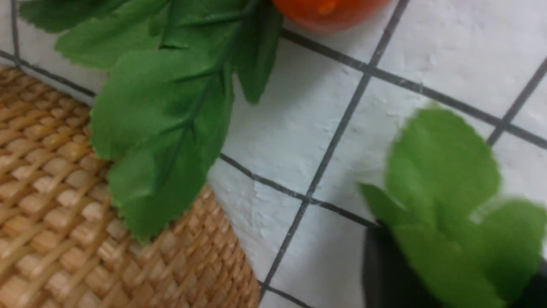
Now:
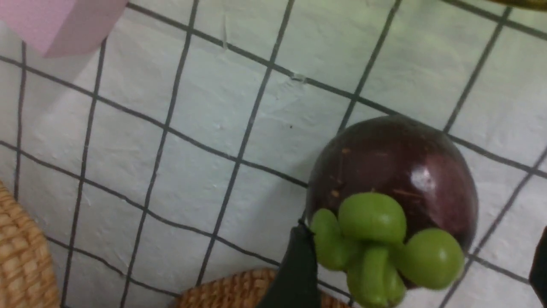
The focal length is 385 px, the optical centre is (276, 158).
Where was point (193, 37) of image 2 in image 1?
out of view
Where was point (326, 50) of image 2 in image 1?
out of view
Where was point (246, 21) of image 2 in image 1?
out of view
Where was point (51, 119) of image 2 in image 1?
out of view
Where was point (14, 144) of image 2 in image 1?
out of view
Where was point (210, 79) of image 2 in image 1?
out of view
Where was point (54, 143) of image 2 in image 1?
out of view
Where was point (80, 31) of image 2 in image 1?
out of view
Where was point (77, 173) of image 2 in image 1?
out of view
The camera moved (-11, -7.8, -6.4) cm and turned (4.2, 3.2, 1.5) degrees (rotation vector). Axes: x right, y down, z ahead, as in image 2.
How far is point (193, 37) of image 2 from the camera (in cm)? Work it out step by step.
Same point in image 1: out of view, so can't triangulate
Depth ≈ 18.8 cm
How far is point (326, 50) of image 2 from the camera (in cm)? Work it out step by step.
Same point in image 1: out of view, so can't triangulate
Depth ≈ 17.5 cm
